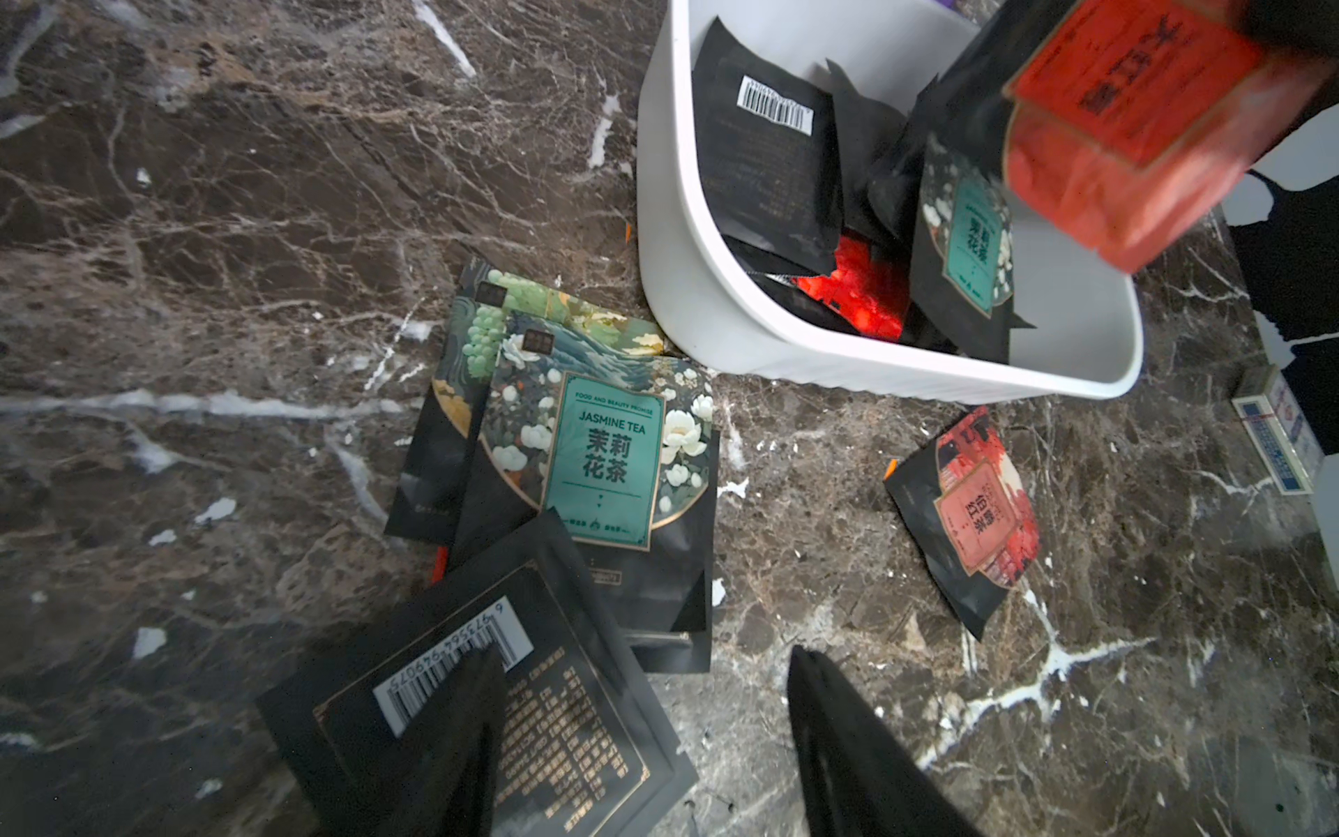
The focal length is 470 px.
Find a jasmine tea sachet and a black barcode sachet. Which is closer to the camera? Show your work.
Jasmine tea sachet: pixel (605, 463), depth: about 15.2 cm
Black barcode sachet: pixel (572, 731), depth: about 13.0 cm
Compare the depths: 13.0 < 15.2
Closer to the camera: black barcode sachet
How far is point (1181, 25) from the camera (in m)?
0.134
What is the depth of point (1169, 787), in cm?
25.8
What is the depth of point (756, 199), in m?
0.190
